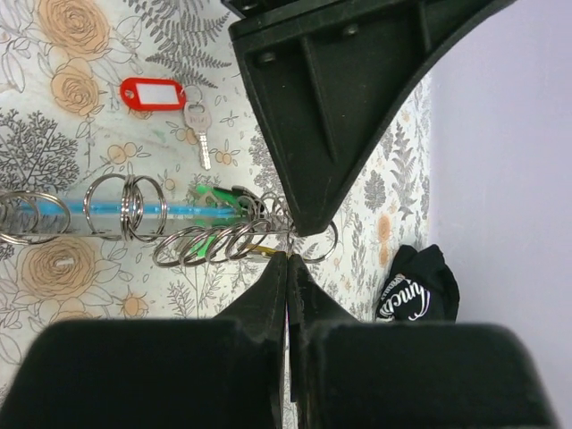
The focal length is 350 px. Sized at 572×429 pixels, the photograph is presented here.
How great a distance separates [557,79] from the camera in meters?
0.54

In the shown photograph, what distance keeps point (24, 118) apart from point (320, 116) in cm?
16.9

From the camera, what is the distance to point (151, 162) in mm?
245

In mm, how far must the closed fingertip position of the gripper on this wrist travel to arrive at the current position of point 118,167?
146

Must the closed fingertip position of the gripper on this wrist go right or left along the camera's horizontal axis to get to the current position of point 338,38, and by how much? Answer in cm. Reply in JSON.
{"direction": "right", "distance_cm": 1.8}

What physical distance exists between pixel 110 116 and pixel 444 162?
1.947ft

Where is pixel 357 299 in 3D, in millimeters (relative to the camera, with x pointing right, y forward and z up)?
(90, 459, -107)

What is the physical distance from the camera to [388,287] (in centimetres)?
49.7

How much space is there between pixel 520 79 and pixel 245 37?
0.63m

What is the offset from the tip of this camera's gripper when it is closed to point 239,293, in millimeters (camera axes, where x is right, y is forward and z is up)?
(-43, 159, -47)

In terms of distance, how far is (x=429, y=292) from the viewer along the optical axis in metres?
0.49

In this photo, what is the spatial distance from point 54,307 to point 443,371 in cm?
23.2

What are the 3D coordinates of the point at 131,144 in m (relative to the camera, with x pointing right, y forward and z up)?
(-0.106, 0.234, 0.050)

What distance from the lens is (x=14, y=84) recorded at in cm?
18.6

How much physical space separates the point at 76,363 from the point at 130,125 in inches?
9.12

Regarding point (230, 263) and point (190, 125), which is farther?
point (230, 263)

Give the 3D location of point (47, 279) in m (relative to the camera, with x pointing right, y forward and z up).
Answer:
(-0.139, 0.200, -0.035)

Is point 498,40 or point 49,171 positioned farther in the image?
point 498,40

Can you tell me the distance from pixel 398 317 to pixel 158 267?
1.101 feet

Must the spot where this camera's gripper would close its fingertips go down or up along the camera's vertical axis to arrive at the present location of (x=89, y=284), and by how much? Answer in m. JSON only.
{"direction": "down", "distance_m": 0.023}

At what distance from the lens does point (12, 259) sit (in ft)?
0.61

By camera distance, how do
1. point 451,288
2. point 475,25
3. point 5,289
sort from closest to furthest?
1. point 475,25
2. point 5,289
3. point 451,288

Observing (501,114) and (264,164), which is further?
(501,114)

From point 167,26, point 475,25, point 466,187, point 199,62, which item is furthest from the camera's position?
point 466,187

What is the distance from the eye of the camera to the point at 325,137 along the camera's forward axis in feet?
0.44

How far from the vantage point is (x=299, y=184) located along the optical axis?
0.470ft

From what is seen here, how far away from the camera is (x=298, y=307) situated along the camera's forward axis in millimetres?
89
